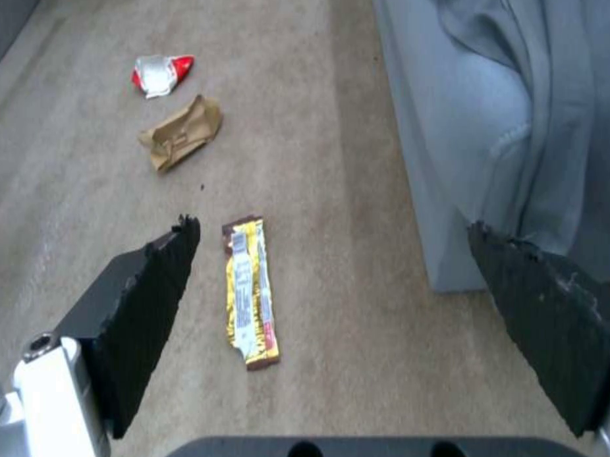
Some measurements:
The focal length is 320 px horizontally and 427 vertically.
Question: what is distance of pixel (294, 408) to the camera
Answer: Roughly 45.1 cm

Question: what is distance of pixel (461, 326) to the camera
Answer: Roughly 46.6 cm

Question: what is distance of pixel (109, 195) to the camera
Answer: Roughly 71.2 cm

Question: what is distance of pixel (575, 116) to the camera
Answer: Roughly 21.0 cm

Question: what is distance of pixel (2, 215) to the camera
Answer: Roughly 73.6 cm

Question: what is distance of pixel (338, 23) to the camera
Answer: Roughly 89.1 cm

